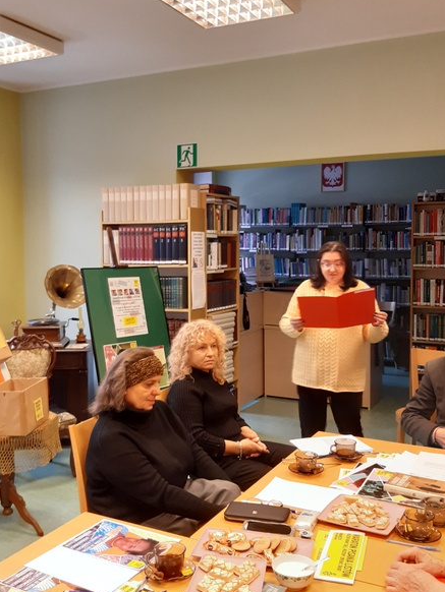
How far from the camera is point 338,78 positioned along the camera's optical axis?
4.62m

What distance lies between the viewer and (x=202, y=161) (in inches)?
204

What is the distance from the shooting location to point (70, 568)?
5.51ft

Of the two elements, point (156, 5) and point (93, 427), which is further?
point (156, 5)

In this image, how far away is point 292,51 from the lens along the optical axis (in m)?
4.72

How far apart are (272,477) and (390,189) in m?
6.85

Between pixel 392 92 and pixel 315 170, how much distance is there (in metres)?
4.54

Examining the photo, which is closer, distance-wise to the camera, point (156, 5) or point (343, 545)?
point (343, 545)

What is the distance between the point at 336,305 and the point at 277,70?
2.37 meters

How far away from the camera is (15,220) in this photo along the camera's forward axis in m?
5.99

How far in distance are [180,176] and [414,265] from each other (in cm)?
289

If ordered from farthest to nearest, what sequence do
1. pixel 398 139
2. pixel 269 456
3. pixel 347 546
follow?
pixel 398 139 → pixel 269 456 → pixel 347 546

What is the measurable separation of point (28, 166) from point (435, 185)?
17.5 ft

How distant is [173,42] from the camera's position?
4.45 m

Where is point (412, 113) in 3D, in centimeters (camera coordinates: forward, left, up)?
(441, -140, 134)

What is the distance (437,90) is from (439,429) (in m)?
2.62

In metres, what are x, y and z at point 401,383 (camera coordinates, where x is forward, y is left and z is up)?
(7.64, -2.23, -1.09)

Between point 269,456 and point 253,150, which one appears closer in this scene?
point 269,456

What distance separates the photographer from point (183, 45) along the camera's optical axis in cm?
453

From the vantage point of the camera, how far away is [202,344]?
9.92ft

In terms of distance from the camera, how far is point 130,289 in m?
4.45

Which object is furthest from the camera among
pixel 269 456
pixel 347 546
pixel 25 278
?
pixel 25 278

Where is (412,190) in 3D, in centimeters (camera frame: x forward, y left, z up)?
(836, -263, 146)
